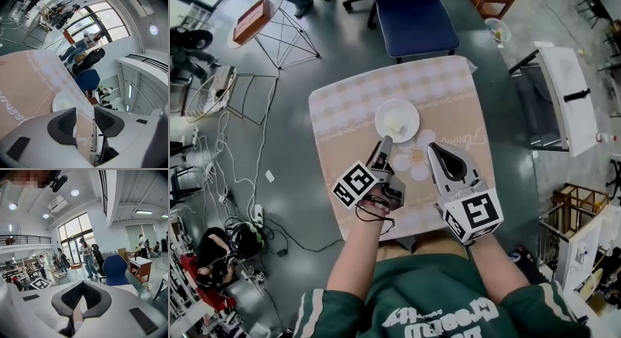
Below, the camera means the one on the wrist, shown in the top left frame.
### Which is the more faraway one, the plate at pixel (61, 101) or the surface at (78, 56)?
surface at (78, 56)

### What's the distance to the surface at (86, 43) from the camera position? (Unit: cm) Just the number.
113.8

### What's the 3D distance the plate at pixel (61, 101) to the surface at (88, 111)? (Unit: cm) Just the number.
26.0

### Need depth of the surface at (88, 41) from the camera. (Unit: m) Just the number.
1.083

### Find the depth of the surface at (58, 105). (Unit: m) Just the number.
0.178

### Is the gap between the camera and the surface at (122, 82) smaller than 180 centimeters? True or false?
False.

